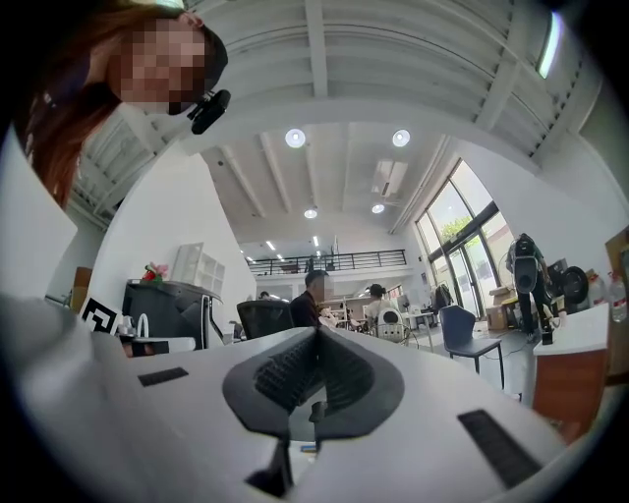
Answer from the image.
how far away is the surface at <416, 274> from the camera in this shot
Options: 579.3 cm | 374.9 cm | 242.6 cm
579.3 cm
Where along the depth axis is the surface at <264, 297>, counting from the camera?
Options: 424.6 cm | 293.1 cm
424.6 cm
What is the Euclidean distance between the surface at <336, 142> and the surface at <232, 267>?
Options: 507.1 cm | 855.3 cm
507.1 cm
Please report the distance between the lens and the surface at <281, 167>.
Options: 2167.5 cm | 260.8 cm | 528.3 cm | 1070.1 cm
528.3 cm
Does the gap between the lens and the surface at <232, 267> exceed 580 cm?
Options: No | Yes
No
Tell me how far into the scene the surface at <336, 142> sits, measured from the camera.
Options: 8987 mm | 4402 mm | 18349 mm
4402 mm
